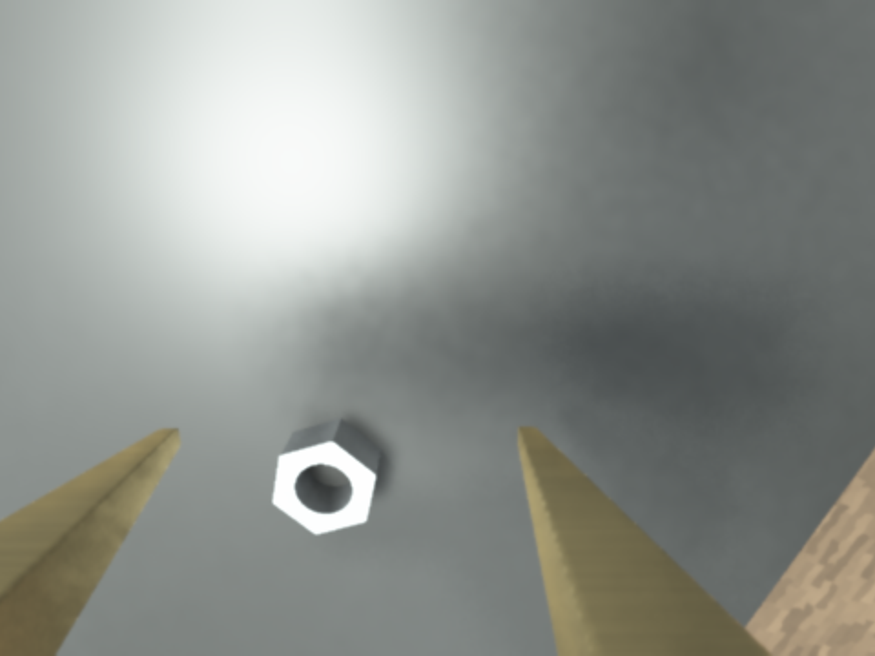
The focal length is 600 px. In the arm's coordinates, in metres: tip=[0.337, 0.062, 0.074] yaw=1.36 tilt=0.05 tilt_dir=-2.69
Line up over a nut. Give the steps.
Nut: pixel (316, 494)
Going straight down, the gripper lands at: (380, 343)
Error right in the picture ~ -0.024 m
Error up in the picture ~ -0.055 m
Picture right, in the arm's axes = (cos(yaw), sin(yaw)) = (cos(1.36), sin(1.36)) = (0.209, 0.978)
Picture up, in the arm's axes = (-sin(yaw), cos(yaw)) = (-0.978, 0.209)
Move = error right * picture right + error up * picture up = -0.024 * (0.209, 0.978) + (-0.055) * (-0.978, 0.209) = (0.049, -0.035) m
Goal = tip + move = (0.337, 0.062) + (0.049, -0.035) = (0.386, 0.027) m
Distance to move = sqrt(0.049**2 + (-0.035)**2) = 0.060 m
Lined up before the move (within 0.02 m)? 0.060 >= 0.02, so no
